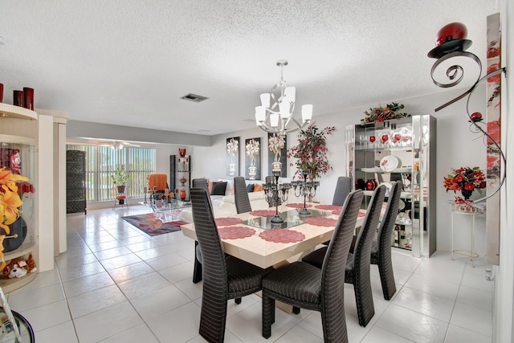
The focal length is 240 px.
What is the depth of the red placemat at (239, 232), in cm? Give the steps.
Opposite edges: (219, 233), (255, 231)
Physical span ≈ 28.9 cm
Span in the image = √((255 − 219)² + (233 − 231)²) = 36 px
Depth = focal length × physical span ÷ span in the image = 240 × 28.9 ÷ 36 = 192.7 cm
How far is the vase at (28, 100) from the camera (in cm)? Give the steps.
Opposite edges: (28, 87), (28, 109)
Physical span ≈ 24.6 cm
Span in the image = 109 − 87 = 22 px
Depth = focal length × physical span ÷ span in the image = 240 × 24.6 ÷ 22 = 268.4 cm
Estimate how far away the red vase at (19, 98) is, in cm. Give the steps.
Opposite edges: (18, 90), (18, 106)
Physical span ≈ 17.8 cm
Span in the image = 106 − 90 = 16 px
Depth = focal length × physical span ÷ span in the image = 240 × 17.8 ÷ 16 = 267.0 cm
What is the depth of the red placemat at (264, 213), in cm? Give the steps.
Opposite edges: (250, 213), (275, 213)
Physical span ≈ 28.2 cm
Span in the image = 275 − 250 = 25 px
Depth = focal length × physical span ÷ span in the image = 240 × 28.2 ÷ 25 = 270.7 cm
